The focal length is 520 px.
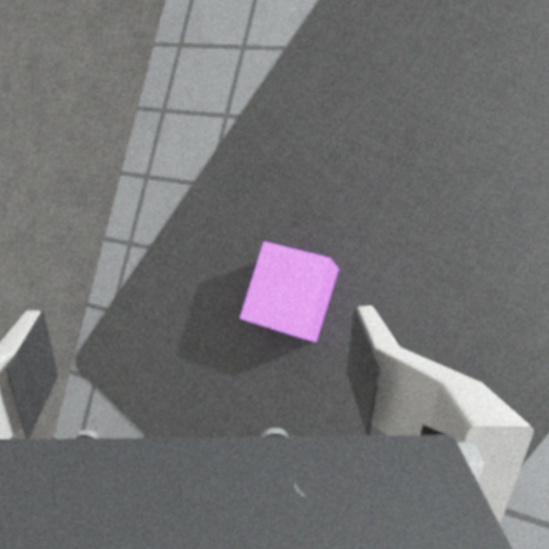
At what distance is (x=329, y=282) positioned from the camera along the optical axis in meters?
0.31

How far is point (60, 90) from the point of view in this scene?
4.584 ft

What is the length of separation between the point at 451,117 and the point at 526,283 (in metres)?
0.11

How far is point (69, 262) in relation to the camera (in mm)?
1299

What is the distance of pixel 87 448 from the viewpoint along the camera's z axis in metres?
0.08

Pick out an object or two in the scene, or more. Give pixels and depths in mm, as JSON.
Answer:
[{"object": "block", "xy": [290, 290], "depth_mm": 295}]

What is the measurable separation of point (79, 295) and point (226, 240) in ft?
3.41

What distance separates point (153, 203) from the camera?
36.7cm

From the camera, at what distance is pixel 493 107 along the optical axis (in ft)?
1.04

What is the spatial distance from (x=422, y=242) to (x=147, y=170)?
0.20 metres

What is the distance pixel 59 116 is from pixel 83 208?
0.921ft

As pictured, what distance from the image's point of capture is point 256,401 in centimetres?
32.2

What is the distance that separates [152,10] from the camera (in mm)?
1359

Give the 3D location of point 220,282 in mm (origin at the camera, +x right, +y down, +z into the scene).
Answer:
(-36, 5, 342)

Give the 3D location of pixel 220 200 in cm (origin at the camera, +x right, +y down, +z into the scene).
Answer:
(-3.7, -4.9, 35.2)
